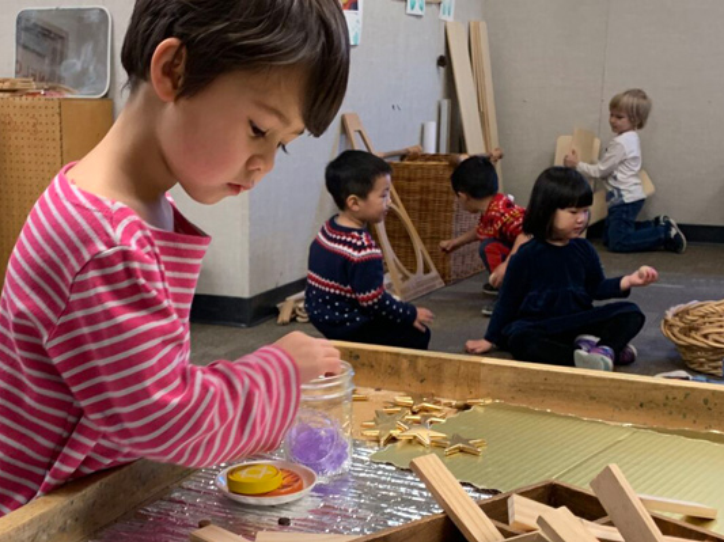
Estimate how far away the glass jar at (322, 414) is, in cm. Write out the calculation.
Opposite edges: (347, 363), (311, 470)
True size ≈ 12.2 cm
Size in the image = √((347 − 311)² + (470 − 363)²) = 113 px
Focal length ≈ 1030 px
Depth = focal length × true size ÷ size in the image = 1030 × 12.2 ÷ 113 = 111.2 cm
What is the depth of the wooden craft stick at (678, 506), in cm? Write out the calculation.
Opposite edges: (641, 501), (717, 514)
True size ≈ 7.1 cm
Size in the image = √((717 − 641)² + (514 − 501)²) = 77 px
Depth = focal length × true size ÷ size in the image = 1030 × 7.1 ÷ 77 = 95.0 cm
